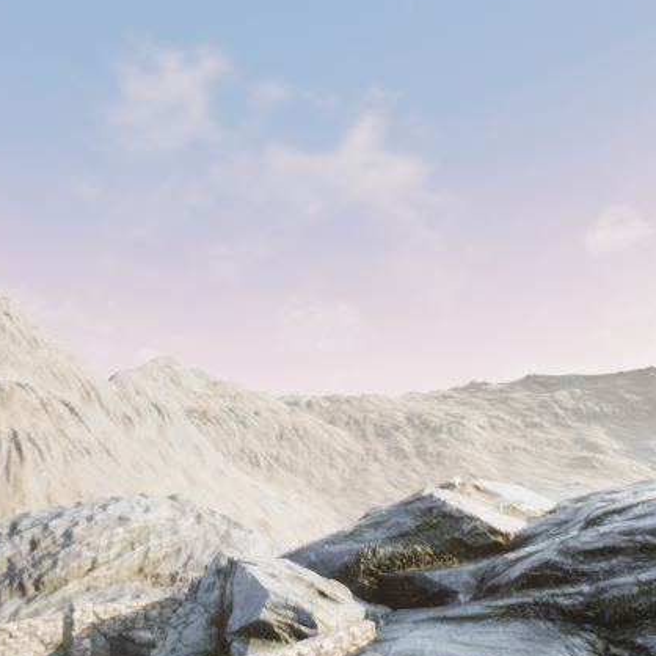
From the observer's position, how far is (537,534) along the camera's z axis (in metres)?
17.9

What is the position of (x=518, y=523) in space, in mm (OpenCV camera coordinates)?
(7313, 7697, 19937)

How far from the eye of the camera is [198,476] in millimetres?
76931

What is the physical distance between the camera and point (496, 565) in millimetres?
16250

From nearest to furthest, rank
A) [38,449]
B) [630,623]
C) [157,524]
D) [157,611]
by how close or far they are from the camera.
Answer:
[630,623] → [157,611] → [157,524] → [38,449]

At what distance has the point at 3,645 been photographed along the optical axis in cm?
1577

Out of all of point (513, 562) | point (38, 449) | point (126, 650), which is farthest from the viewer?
point (38, 449)

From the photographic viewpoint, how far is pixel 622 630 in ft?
38.2

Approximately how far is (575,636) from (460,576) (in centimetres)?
467

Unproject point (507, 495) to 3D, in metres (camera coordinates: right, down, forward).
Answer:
(8.02, 7.69, 23.26)

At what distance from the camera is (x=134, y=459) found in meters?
65.6

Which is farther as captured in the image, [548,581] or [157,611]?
[157,611]

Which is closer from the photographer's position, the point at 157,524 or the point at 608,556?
the point at 608,556

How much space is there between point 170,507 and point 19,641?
1401 centimetres

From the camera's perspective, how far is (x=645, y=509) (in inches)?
575

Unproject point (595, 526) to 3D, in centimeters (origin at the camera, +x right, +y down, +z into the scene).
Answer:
(773, 588, 1518)

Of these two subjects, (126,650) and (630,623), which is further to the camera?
(126,650)

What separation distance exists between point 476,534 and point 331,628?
22.7 ft

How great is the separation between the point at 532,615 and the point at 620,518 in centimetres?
401

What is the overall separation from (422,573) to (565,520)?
5244mm

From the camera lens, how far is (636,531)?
13407mm

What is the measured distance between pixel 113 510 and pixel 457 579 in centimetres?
2057

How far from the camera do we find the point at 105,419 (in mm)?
76277
